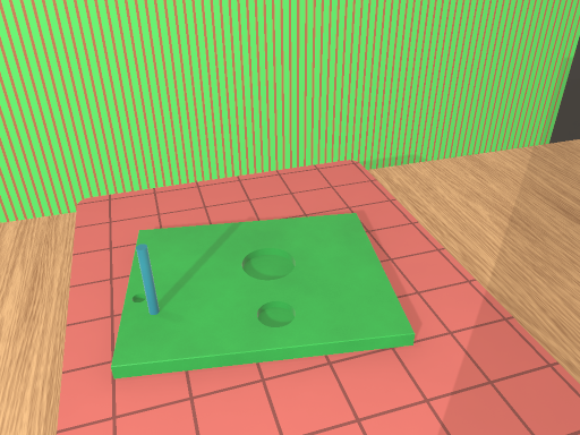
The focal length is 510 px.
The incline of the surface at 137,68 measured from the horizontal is 90°.
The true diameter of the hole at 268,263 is 1.7 inches.
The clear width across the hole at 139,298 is 0.4 inches.
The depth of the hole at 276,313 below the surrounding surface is 0.2 inches.
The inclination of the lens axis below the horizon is 32°.
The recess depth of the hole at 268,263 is 0.3 inches.
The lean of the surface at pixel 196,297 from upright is 90°.
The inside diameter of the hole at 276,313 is 1.0 inches.
